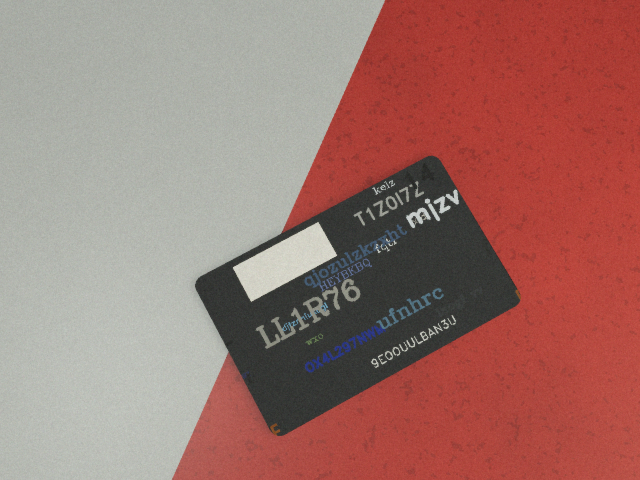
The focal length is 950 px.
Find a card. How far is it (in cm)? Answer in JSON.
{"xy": [356, 294], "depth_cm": 29.0}
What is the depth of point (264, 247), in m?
0.293
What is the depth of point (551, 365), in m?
0.287
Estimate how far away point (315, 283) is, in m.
0.290
